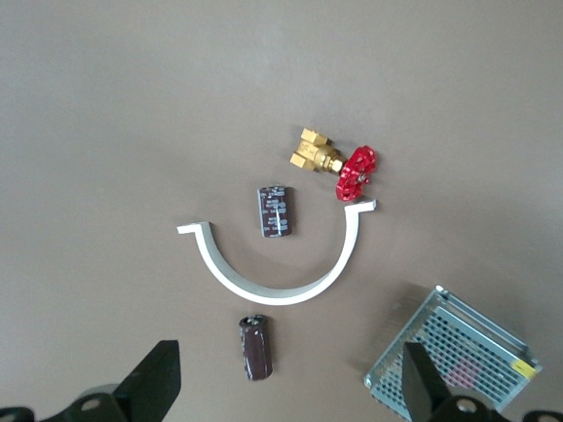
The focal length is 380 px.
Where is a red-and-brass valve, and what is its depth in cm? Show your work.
Pixel: (315, 154)
Endpoints: (298, 148), (368, 179)
Span in the image = √((368 - 298)² + (179 - 148)²) = 77 px
Real span ≈ 6.9 cm
Distance = focal length × real span / span in the image = 380 × 6.9 / 77 = 34.1 cm
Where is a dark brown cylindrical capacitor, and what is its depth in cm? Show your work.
Pixel: (254, 326)
Endpoints: (252, 315), (259, 379)
Span in the image = √((259 - 252)² + (379 - 315)²) = 64 px
Real span ≈ 6.6 cm
Distance = focal length × real span / span in the image = 380 × 6.6 / 64 = 39.2 cm
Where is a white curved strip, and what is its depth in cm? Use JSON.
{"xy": [265, 295], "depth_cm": 37.9}
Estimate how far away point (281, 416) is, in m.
0.423
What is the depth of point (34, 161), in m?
0.426
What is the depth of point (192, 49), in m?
0.366
